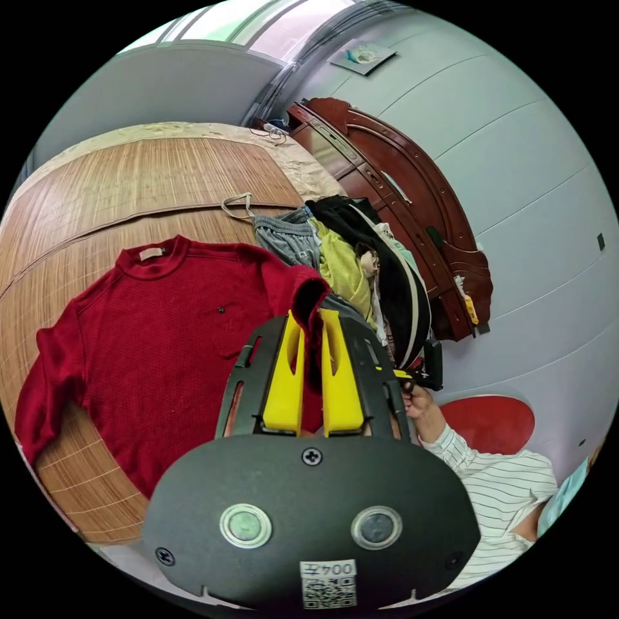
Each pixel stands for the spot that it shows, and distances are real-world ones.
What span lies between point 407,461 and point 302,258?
575 millimetres

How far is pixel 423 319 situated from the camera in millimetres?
688

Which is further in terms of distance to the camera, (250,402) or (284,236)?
(284,236)

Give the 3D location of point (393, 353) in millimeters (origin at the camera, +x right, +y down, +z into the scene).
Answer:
(340, 163, 700)

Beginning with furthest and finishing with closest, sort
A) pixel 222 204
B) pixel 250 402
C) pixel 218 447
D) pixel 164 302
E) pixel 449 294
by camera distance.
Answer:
pixel 449 294 → pixel 222 204 → pixel 164 302 → pixel 250 402 → pixel 218 447

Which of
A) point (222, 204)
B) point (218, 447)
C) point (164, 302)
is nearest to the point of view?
point (218, 447)

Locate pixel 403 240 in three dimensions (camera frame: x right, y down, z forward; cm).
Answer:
(59.8, -47.5, 103.3)

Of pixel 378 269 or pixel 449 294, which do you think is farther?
pixel 449 294

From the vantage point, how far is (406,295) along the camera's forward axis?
2.125 ft

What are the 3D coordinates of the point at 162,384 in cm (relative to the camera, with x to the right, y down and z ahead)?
(-32.8, 15.4, 29.8)

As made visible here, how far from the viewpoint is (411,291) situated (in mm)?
647

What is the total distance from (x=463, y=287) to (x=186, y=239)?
1517mm

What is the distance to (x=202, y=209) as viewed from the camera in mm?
512

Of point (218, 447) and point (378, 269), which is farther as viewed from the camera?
point (378, 269)

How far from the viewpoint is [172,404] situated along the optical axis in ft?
0.97

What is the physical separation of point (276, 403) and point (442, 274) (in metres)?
1.28

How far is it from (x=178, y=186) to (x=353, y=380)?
0.83m

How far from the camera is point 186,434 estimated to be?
0.937ft

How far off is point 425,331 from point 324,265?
53.8cm

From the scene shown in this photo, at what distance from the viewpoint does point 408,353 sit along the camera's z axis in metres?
0.71

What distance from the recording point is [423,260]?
1.01 meters

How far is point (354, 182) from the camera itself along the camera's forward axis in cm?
107.4

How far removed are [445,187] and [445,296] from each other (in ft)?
2.50
